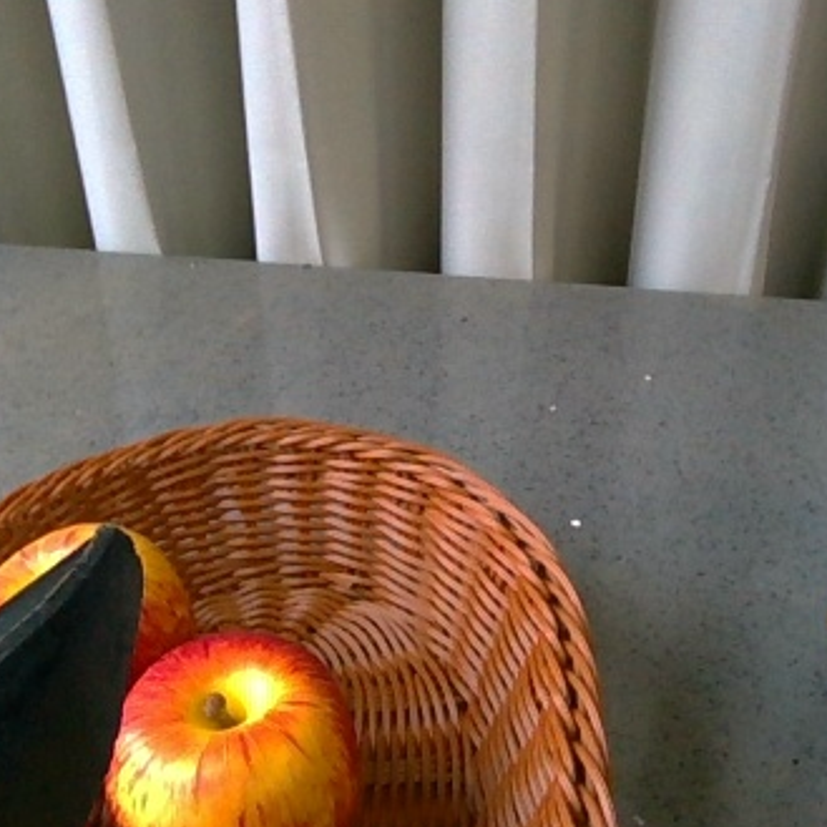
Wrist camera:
Prompt: Needed: the hand-frame displacement taking the fingertips to the apple near (232, 777). Answer in a sentence.
Response: The TCP reaches the apple near (232, 777) after a tool-frame translation of 64 mm left, 155 mm down and 92 mm forward.

Prompt: How far does the camera sit from the basket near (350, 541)? Answer in a sentence.
Response: Along the camera's viewing axis, the basket is 408 mm out.

Prompt: Before grasping the basket, should you move the gripper right?
Response: no

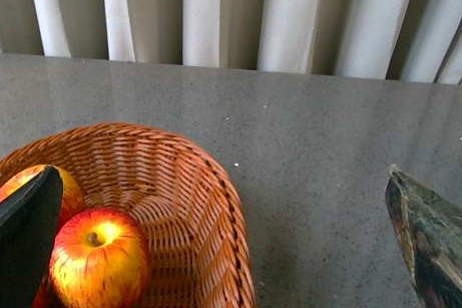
Prompt: Needed: the hand-frame displacement taking the fingertips to the apple near (100, 257). Answer in a sentence.
Response: The TCP reaches the apple near (100, 257) after a tool-frame translation of 64 mm left, 154 mm down and 97 mm forward.

Prompt: How far does the camera sit from the basket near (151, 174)? Answer in a sentence.
Response: Along the camera's viewing axis, the basket is 405 mm out.

Prompt: Before grasping the basket, should you move the gripper right?
Response: no

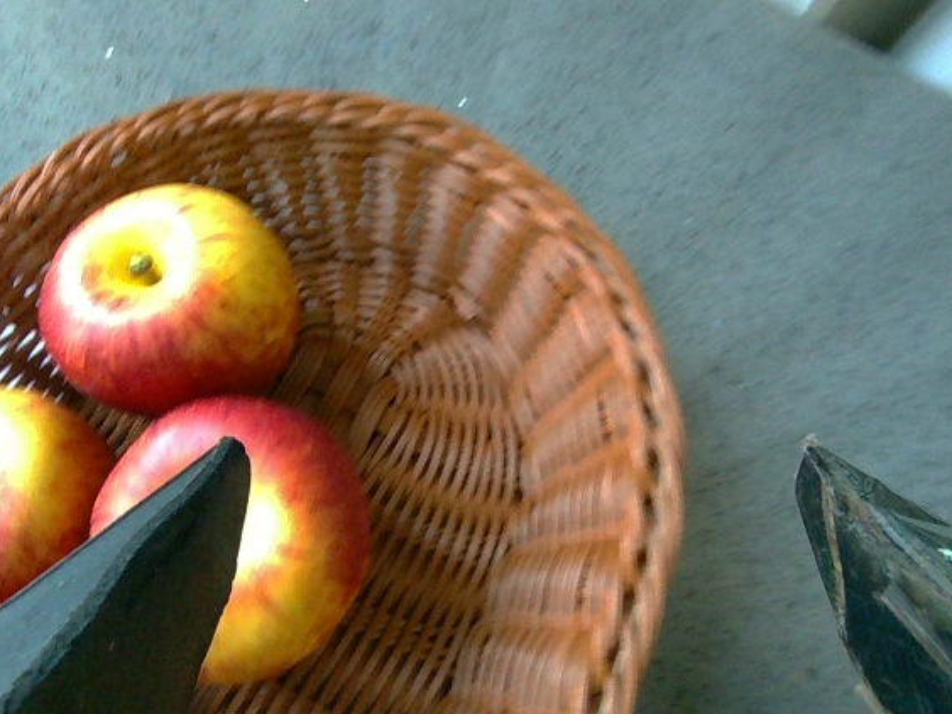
Prompt: How far does the camera sit from the apple near (169, 295)? Answer in a sentence.
Response: Along the camera's viewing axis, the apple near (169, 295) is 204 mm out.

Prompt: Before grasping the apple near (169, 295), should you move the gripper right?
Response: no

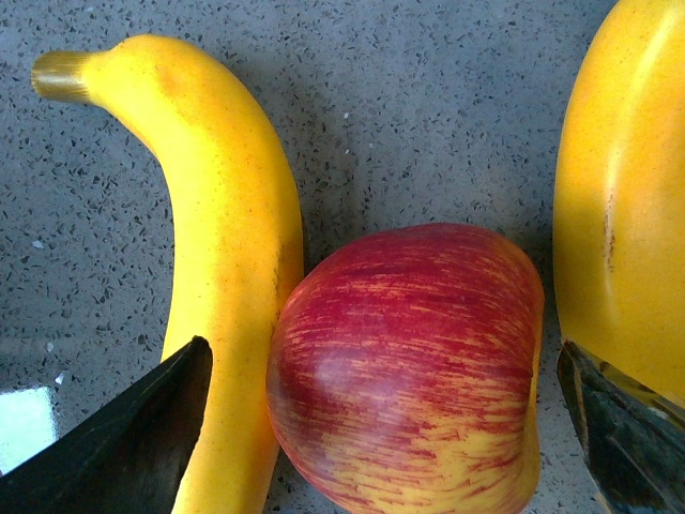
Prompt: How far does the camera sit from the apple? Answer in a sentence.
Response: Along the camera's viewing axis, the apple is 80 mm out.

Prompt: Before grasping the banana near (215, 144), should you move the gripper right?
Response: no

